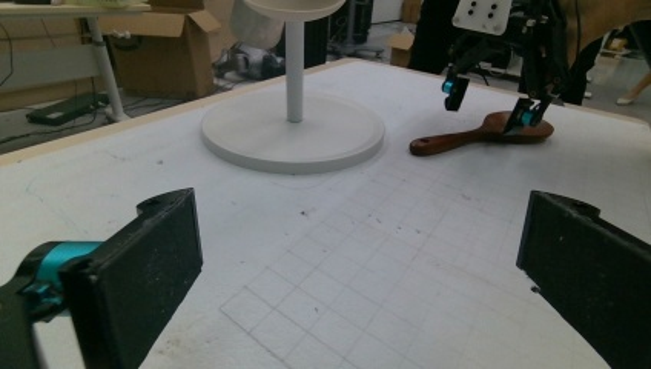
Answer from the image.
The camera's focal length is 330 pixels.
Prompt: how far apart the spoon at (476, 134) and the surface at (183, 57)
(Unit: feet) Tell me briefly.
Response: Approximately 6.8 feet.

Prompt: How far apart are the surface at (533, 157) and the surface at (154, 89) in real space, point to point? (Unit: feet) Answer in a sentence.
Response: It's about 7.6 feet.

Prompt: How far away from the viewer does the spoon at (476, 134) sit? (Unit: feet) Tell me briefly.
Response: Depth: 1.3 feet.

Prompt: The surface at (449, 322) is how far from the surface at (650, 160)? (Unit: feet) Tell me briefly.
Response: Around 1.3 feet.

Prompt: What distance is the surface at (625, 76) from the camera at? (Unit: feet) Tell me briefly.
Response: About 11.4 feet from the camera.

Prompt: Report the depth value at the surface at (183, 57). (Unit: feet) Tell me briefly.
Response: 6.6 feet.

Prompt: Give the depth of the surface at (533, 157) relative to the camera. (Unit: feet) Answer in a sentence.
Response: I'd say 1.2 feet.

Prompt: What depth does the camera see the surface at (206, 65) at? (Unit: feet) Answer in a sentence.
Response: The camera is 7.2 feet from the surface at (206, 65).

